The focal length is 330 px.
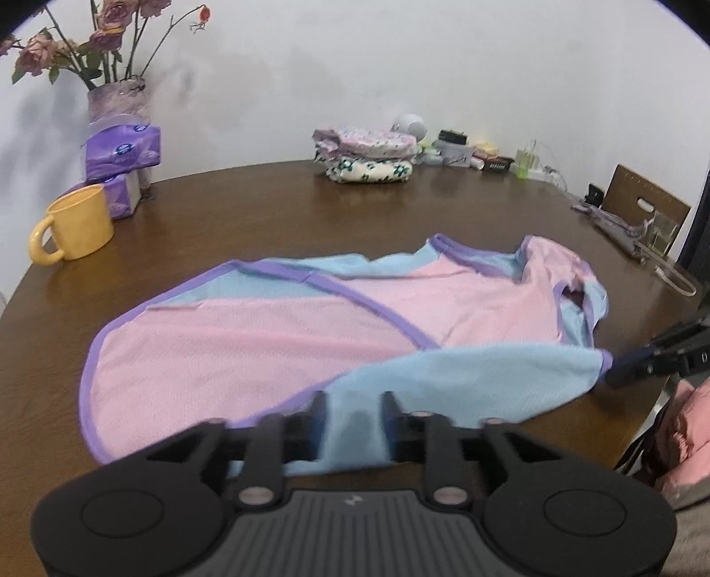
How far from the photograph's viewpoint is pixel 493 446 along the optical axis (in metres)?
0.078

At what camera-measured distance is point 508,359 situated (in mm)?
201

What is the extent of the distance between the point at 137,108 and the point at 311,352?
579mm

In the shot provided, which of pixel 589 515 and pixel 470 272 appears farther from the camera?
pixel 470 272

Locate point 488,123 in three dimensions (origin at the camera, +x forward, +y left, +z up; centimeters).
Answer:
(86.8, -43.4, 63.6)

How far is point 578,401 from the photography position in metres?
0.216

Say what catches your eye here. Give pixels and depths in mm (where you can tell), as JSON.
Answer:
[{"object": "brown wooden table", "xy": [266, 213], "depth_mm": 434}, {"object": "yellow mug", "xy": [76, 228]}, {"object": "garment", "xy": [284, 337], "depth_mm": 243}]

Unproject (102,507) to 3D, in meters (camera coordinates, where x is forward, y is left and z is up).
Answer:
(0.042, 0.050, -0.037)

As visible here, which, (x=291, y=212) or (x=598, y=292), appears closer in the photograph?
(x=598, y=292)

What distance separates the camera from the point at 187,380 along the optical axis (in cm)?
20.3

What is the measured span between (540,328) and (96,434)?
368 mm

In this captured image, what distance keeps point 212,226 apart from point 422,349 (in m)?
0.318

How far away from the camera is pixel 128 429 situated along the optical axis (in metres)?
0.165

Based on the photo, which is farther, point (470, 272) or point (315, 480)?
point (470, 272)

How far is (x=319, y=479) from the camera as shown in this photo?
16.6cm

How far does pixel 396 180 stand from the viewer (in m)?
0.595

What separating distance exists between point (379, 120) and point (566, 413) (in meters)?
0.801

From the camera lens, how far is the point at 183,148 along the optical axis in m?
0.583
